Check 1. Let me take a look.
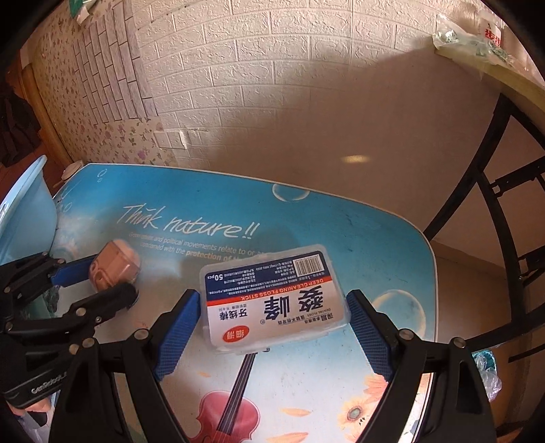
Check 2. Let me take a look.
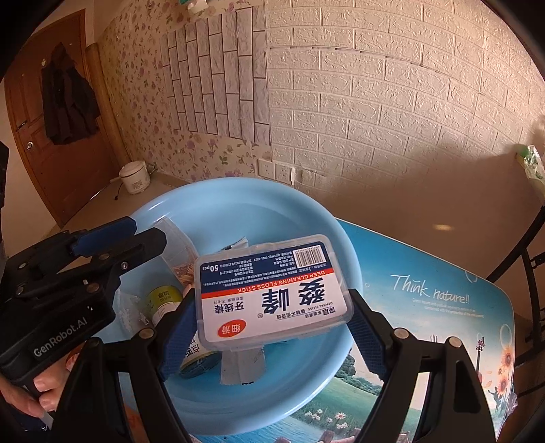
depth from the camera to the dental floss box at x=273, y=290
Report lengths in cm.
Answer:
10.0
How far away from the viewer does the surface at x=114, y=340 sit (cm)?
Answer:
12.6
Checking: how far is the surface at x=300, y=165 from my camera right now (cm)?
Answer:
79.4
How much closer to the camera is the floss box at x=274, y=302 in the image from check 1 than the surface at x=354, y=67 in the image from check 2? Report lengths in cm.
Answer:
32.8
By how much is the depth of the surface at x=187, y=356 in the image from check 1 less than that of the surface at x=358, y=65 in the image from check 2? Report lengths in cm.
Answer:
31.5
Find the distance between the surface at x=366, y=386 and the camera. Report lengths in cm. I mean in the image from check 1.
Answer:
9.2
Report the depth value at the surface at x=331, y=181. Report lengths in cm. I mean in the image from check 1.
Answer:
67.1
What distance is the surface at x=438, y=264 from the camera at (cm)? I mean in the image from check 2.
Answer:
25.6
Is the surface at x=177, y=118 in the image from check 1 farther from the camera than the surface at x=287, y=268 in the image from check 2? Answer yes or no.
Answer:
yes
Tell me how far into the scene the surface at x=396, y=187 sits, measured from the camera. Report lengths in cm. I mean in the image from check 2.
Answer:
62.8
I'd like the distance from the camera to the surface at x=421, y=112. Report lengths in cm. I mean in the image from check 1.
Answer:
36.2
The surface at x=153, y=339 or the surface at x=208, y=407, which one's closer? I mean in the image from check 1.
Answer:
surface at x=153, y=339
